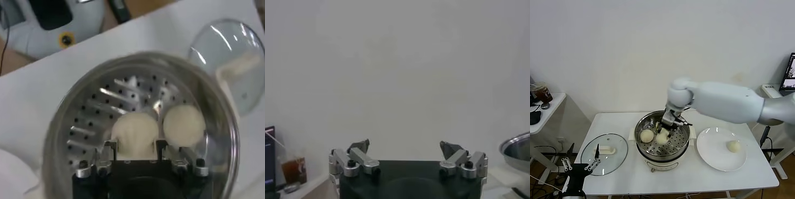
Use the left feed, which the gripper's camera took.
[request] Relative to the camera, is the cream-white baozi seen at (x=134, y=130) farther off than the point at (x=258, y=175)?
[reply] no
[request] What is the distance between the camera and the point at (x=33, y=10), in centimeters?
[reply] Around 84 centimeters.
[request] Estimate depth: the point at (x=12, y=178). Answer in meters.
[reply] 0.38 meters from the camera.
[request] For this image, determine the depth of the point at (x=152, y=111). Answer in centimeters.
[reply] 33 centimeters, roughly.
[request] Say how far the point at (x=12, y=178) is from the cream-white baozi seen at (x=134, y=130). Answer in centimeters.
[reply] About 33 centimeters, straight-line.
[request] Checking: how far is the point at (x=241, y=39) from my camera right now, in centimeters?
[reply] 57 centimeters from the camera.
